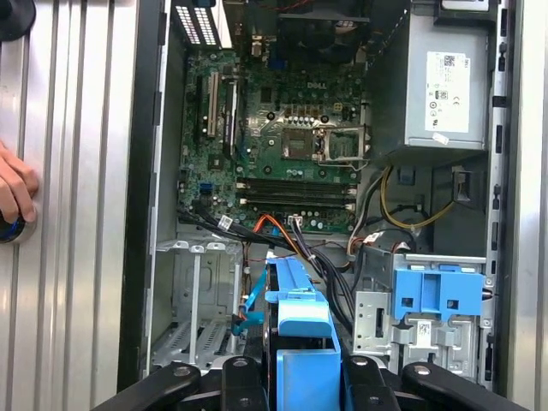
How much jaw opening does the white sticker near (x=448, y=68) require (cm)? approx. 4.3 cm
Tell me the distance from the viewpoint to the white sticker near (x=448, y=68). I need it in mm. approx. 328 mm
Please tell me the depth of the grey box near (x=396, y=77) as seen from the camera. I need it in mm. approx. 357 mm
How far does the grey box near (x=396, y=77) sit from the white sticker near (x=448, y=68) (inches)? approx. 1.9 in
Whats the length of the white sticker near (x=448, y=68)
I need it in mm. approx. 77 mm
